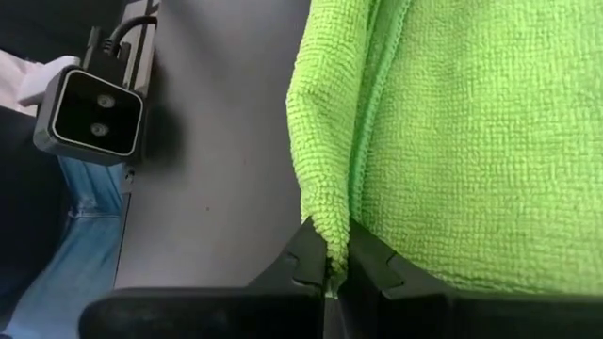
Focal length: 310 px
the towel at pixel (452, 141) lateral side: Right
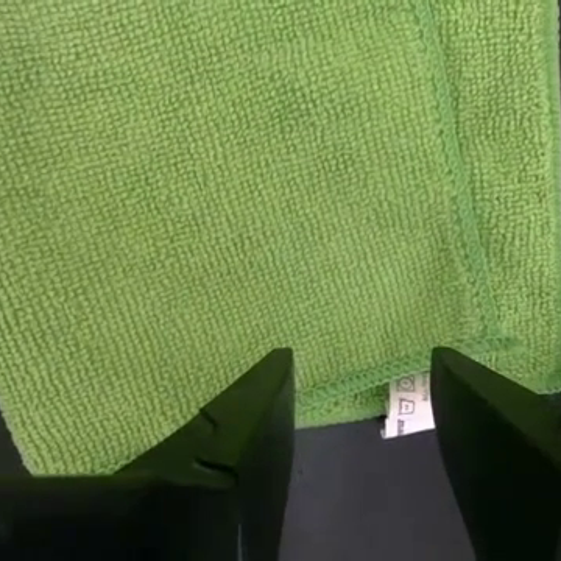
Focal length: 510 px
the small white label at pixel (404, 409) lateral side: Right
